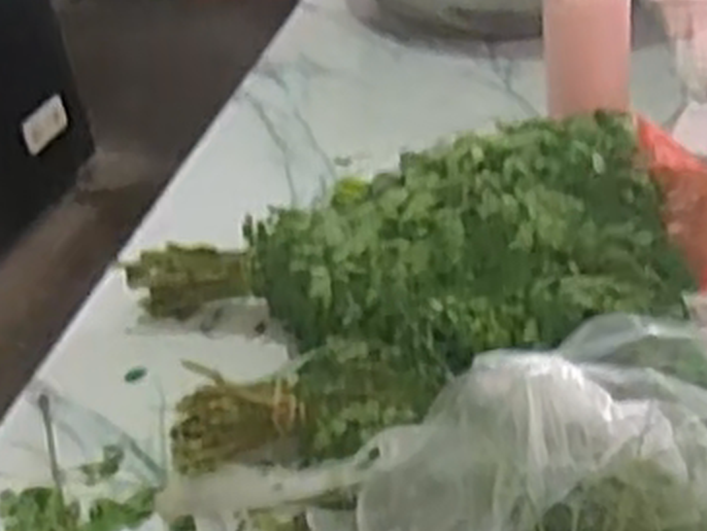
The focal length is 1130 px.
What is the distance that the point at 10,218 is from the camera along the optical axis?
2638 millimetres

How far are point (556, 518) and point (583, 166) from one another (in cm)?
33.0

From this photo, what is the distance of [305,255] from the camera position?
1019mm

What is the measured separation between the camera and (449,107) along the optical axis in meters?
1.406

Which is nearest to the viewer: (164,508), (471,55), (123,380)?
(164,508)

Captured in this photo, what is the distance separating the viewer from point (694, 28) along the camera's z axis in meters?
1.515

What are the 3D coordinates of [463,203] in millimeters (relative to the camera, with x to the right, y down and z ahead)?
(96, -54, 979)

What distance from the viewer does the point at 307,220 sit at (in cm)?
106.2

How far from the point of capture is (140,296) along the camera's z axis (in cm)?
111.6

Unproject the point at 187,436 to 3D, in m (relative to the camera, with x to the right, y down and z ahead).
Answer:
(-0.128, 0.134, 0.893)

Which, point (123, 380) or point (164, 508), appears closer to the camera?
point (164, 508)

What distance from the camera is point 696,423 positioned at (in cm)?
76.0

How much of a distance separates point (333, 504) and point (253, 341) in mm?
255

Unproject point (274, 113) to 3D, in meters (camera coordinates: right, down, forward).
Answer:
(-0.097, -0.191, 1.457)

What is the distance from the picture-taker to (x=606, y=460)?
73.8 centimetres

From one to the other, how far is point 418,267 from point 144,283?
0.943 feet

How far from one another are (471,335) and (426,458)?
0.381 ft

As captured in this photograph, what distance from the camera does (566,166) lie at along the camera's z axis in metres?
0.966

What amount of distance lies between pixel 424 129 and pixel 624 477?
0.710m

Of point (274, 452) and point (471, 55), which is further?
point (471, 55)

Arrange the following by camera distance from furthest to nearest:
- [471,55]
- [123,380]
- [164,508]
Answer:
[471,55]
[123,380]
[164,508]

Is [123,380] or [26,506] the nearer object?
[26,506]

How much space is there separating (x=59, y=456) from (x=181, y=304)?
0.642ft
